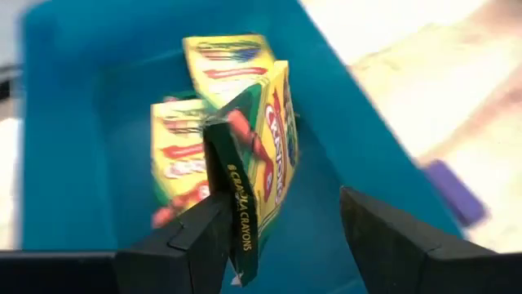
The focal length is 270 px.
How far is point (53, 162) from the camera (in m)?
0.152
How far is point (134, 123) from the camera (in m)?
0.214
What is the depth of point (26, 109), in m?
0.148
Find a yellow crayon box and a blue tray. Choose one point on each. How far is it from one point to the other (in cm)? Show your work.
Yellow crayon box: at (229, 60), depth: about 21.9 cm
Blue tray: at (103, 65), depth: about 22.9 cm
Difference across the image: about 11.2 cm
Depth difference = 22.9 - 21.9 = 1.0 cm
Distance = sqrt(difference across the image^2 + depth difference^2) = sqrt(11.2^2 + 1.0^2) = 11.2 cm
